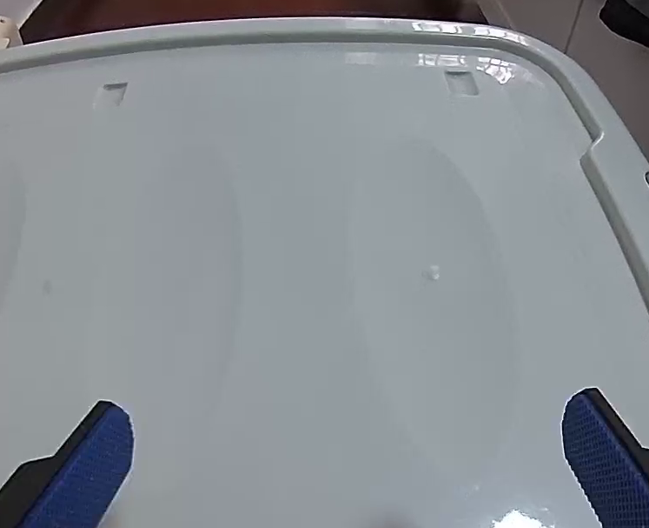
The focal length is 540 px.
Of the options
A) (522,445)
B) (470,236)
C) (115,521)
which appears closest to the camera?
(115,521)

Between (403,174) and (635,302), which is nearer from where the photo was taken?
(635,302)

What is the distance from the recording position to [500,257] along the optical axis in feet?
0.80

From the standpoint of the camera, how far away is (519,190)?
27.2cm

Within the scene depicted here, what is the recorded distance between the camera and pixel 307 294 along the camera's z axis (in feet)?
0.76

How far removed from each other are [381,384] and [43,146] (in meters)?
0.24

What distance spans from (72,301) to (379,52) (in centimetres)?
25.1

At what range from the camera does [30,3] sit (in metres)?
0.97

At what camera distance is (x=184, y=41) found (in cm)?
34.3

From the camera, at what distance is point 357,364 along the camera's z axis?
21.1 cm

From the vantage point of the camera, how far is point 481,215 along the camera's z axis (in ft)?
0.86

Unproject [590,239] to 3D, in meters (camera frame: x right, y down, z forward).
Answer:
(0.137, -0.012, 0.253)

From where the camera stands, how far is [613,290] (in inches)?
9.22

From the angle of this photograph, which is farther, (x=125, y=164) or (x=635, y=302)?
(x=125, y=164)

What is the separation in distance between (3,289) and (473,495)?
0.23 metres

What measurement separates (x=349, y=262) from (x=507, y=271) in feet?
0.24

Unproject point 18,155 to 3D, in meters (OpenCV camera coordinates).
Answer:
(-0.187, -0.065, 0.283)

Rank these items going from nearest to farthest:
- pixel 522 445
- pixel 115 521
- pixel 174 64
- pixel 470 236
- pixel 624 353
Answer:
pixel 115 521
pixel 522 445
pixel 624 353
pixel 470 236
pixel 174 64

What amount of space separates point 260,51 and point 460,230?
19.0cm

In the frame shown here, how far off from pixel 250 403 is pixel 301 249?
7.7 centimetres

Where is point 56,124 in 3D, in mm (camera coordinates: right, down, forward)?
(-170, -86, 298)

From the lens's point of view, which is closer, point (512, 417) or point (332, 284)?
point (512, 417)

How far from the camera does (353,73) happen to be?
1.078 ft
